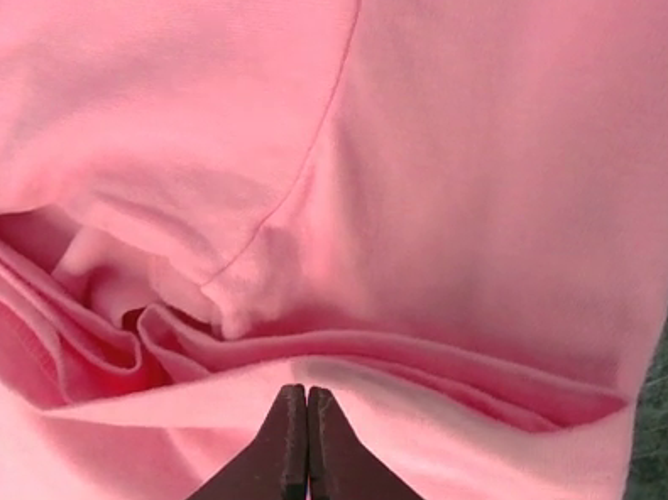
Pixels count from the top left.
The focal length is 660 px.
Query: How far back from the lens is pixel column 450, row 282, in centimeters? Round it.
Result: I'd estimate 14 centimeters.
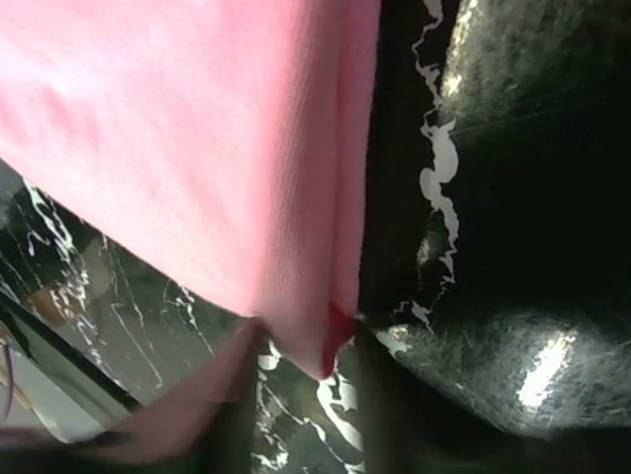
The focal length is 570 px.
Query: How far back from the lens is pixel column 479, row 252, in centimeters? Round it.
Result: I'd estimate 11 centimeters.
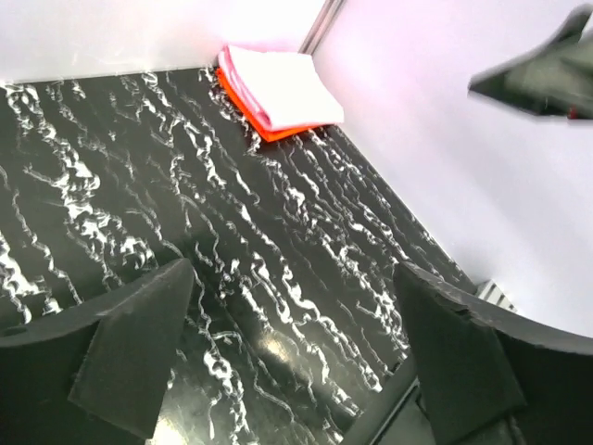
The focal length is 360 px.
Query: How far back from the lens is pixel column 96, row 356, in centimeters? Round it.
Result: I'd estimate 8 centimeters.
